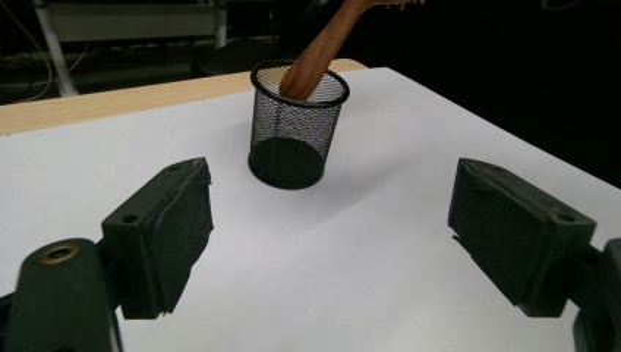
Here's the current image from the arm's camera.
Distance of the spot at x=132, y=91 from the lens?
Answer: About 0.440 metres from the camera.
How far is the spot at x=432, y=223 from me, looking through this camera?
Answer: Maybe 0.321 metres.
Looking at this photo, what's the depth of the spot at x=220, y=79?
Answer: About 0.511 metres from the camera.
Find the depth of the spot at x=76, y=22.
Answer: Around 1.320 metres.
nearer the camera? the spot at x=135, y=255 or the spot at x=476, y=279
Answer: Closer: the spot at x=135, y=255
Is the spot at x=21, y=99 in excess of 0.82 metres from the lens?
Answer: yes
